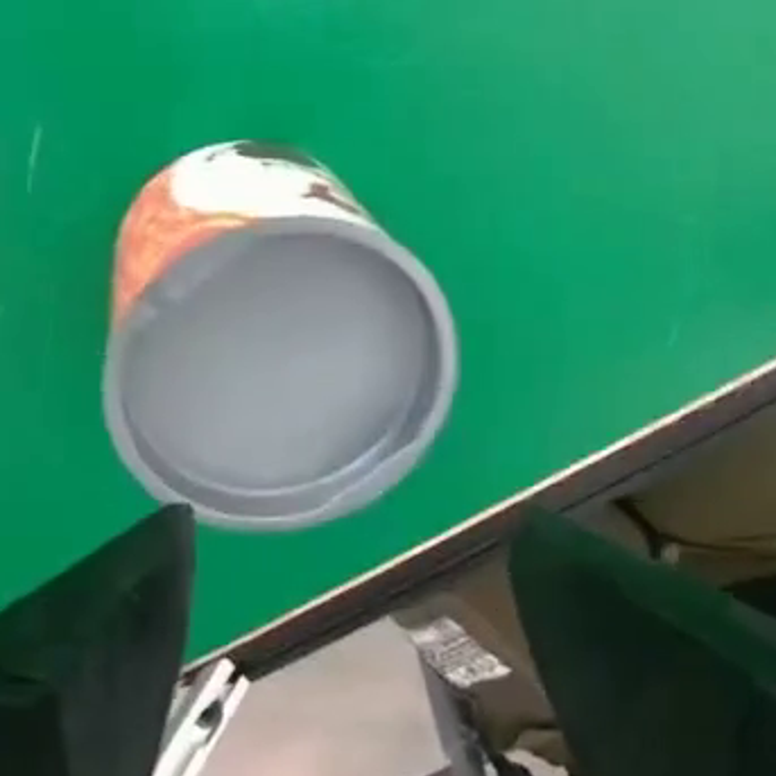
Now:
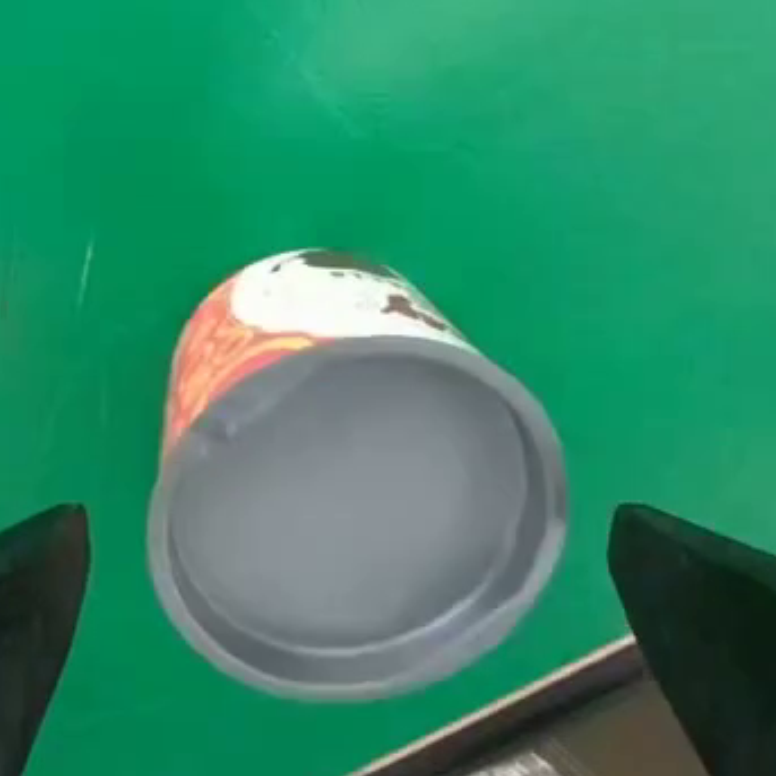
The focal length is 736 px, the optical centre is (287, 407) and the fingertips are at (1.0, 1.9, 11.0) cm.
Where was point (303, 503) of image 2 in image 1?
[236, 365]
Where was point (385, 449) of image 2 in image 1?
[305, 317]
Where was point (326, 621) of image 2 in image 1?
[257, 467]
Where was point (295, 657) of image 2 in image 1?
[230, 496]
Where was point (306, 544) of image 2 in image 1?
[239, 400]
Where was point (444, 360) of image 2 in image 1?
[356, 239]
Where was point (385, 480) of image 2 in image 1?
[305, 345]
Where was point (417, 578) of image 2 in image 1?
[332, 431]
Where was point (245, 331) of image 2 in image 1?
[184, 212]
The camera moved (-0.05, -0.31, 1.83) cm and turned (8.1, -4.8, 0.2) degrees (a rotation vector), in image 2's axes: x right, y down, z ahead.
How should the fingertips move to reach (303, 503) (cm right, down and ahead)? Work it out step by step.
Match in image 1: (236, 365)
Lens distortion: small
Corrected for the turn = (236, 365) rotated by (-8.1, 4.8, -0.2) degrees = (298, 469)
Shift in y = 469 - 503 = -34 px
Pixels from centre = 469 - 407 = 62 px
Depth = (focal length · move down - pixels from centre · move ahead) / shift = (736 · (-0.31) - 62 · 1.83) / (-34) = (-228.16 - 113.46) / (-34) = -341.62 / (-34) = 10.0 cm
Right of the camera = (x - centre x) · depth / focal length = (303 - 287) · 10.0 / 736 = 0.2 cm
Down from the camera = (y - centre y) · depth / focal length = (503 - 407) · 10.0 / 736 = 1.3 cm
Offset = (right, down, depth) - fingertips = (0.2, 1.3, 10.0) - (1.0, 1.9, 11.0) = (-0.8, -0.6, -1.0) cm
Between the fingers? yes
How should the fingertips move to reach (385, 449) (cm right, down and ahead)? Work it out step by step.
Match in image 1: (305, 317)
Lens distortion: small
Corrected for the turn = (305, 317) rotated by (-8.1, 4.8, -0.2) degrees = (367, 421)
Shift in y = 421 - 449 = -28 px
Pixels from centre = 421 - 407 = 14 px
Depth = (focal length · move down - pixels from centre · move ahead) / shift = (736 · (-0.31) - 14 · 1.83) / (-28) = (-228.16 - 25.62) / (-28) = -253.78 / (-28) = 9.1 cm
Right of the camera = (x - centre x) · depth / focal length = (385 - 287) · 9.1 / 736 = 1.2 cm
Down from the camera = (y - centre y) · depth / focal length = (449 - 407) · 9.1 / 736 = 0.5 cm
Offset = (right, down, depth) - fingertips = (1.2, 0.5, 9.1) - (1.0, 1.9, 11.0) = (0.2, -1.4, -1.9) cm
Between the fingers? no
